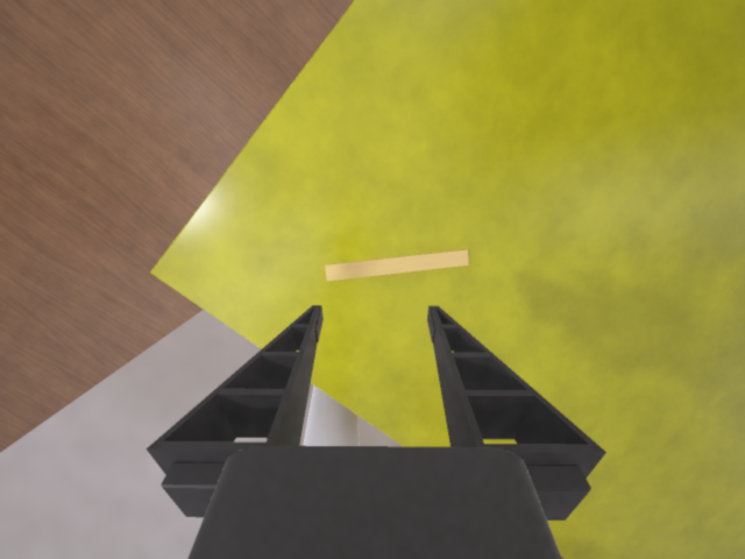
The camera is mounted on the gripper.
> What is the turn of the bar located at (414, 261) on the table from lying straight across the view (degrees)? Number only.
5
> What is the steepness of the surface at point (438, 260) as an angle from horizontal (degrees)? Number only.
1
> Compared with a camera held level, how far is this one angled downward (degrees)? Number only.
76
